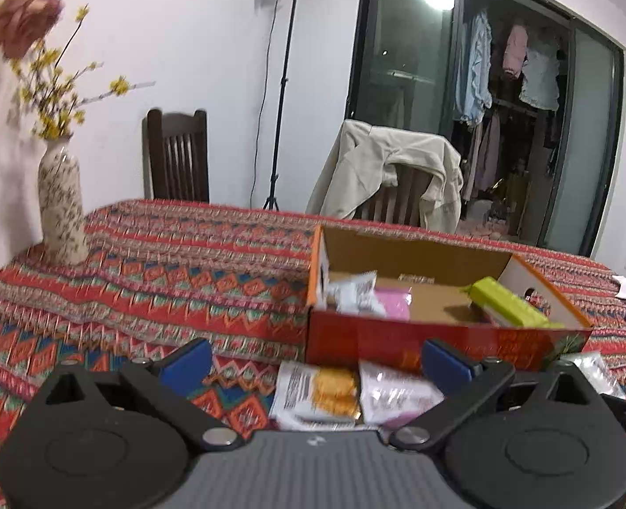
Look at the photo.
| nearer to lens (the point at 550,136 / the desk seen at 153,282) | the desk seen at 153,282 |
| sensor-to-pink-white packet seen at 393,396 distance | 25 centimeters |
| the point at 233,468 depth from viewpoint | 5 centimeters |
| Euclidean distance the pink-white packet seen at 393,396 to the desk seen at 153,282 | 32 centimeters |
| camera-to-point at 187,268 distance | 44 centimeters |
